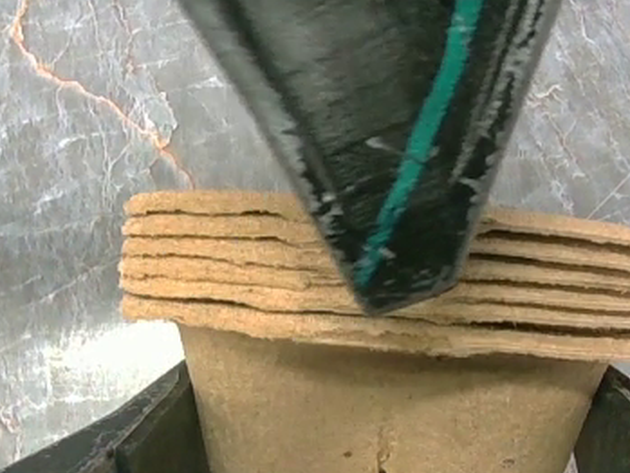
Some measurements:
Camera distance of the spot at x=316, y=457, in meters? Round it. Just the number.
0.12
what's the real distance the spot at x=255, y=102 to the spot at x=347, y=94
(in meters) Round it. Just the number.
0.01
Is the spot at x=255, y=102 nearer the camera than the spot at x=313, y=239 is? Answer yes or no.
yes
How far does the camera sit from the spot at x=347, y=94, in meters? Round it. Just the number.
0.08
Report the depth value at the spot at x=526, y=340. (in meters) Round it. Just the number.
0.10
Is it the spot at x=80, y=336 or the spot at x=414, y=253 that's farther from the camera?
spot at x=80, y=336
If you measured straight from the spot at x=414, y=253 to the spot at x=526, y=340 with a ruler, what would you get, in meters? Round it. Just the number.
0.03
